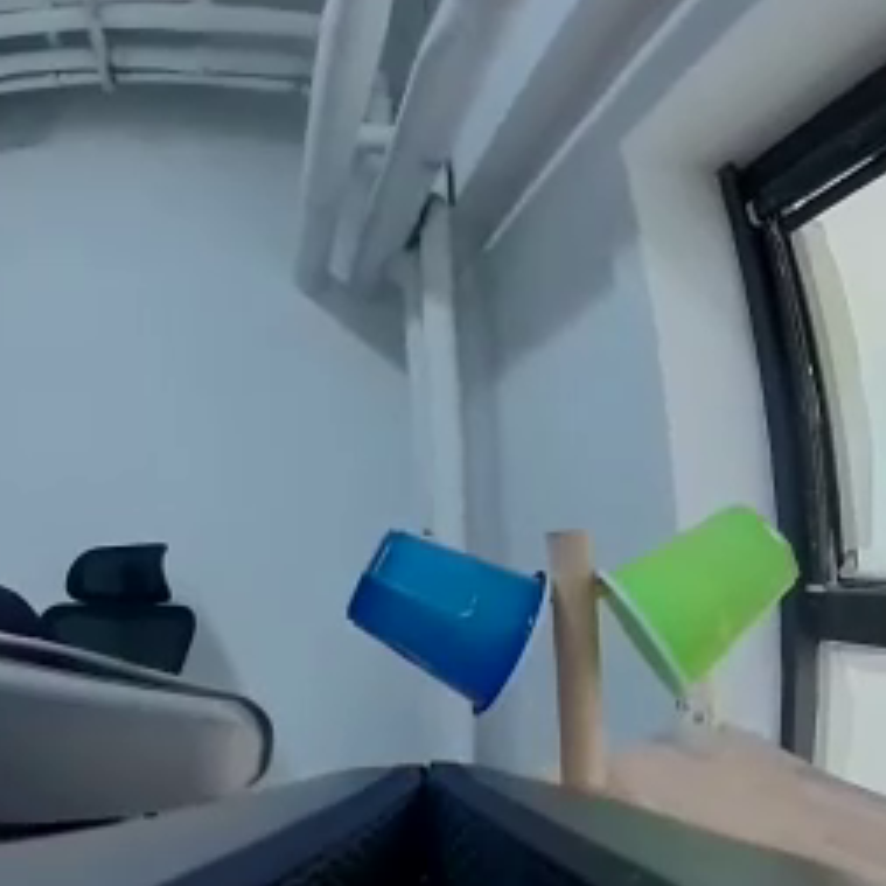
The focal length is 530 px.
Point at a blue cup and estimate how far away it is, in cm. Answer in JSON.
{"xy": [446, 614], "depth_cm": 22.1}
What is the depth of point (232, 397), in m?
1.717
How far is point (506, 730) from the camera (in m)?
1.571
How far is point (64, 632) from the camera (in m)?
1.286
